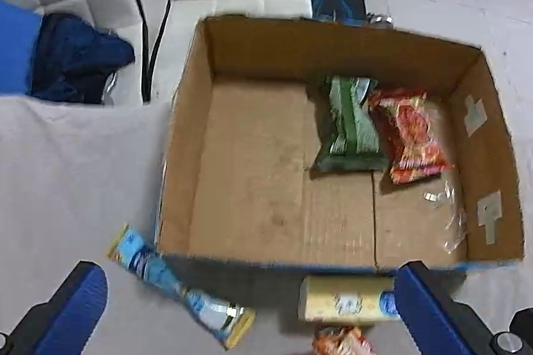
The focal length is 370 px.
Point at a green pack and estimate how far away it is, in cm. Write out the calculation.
Pixel: (351, 140)
Edge pixels: (346, 77), (351, 171)
Apparent size = sqrt((351 - 346)^2 + (171 - 77)^2) = 94 px
Actual size: about 10.7 cm
Distance from the camera = focal length * actual size / apparent size = 370 * 10.7 / 94 = 42.1 cm
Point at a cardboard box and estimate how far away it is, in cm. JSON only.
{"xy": [240, 195], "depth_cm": 40.5}
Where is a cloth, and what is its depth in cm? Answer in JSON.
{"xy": [75, 56], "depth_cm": 81.2}
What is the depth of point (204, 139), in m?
0.434
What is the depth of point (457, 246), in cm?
37.0
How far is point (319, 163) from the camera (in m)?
0.405
